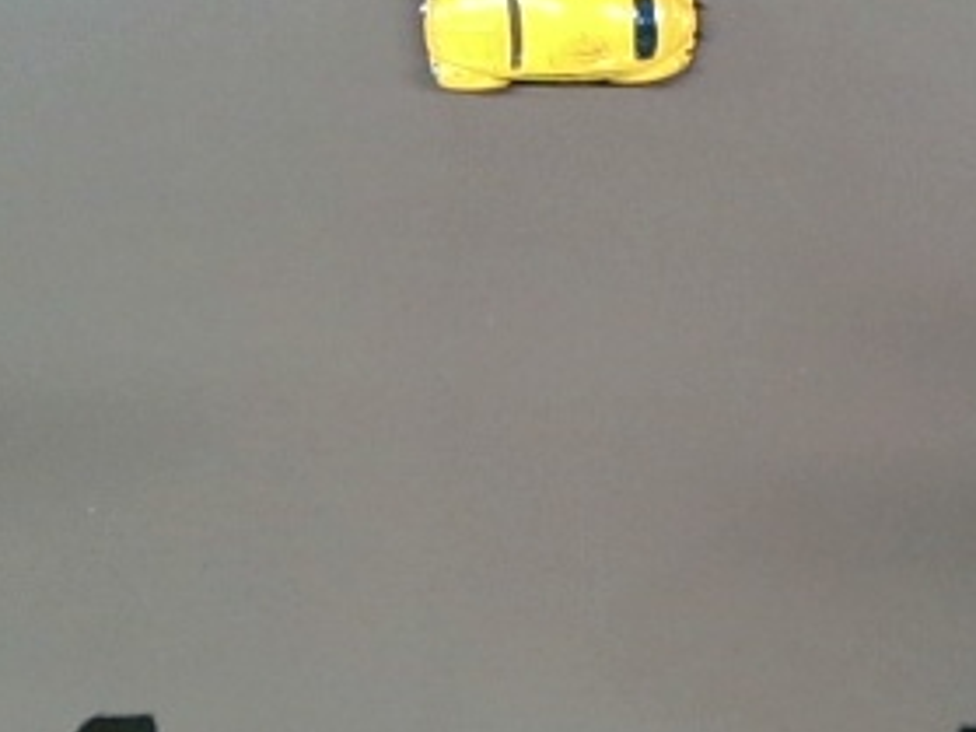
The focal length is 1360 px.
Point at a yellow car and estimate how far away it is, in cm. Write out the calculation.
Location: (617, 26)
Edge pixels: (425, 28), (697, 28)
Span in the image = 697 - 425 = 272 px
True span ~ 10.6 cm
Depth = focal length * true span / span in the image = 1360 * 10.6 / 272 = 53.0 cm
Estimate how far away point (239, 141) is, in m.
0.56
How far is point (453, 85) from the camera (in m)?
0.54
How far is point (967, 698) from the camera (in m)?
0.61
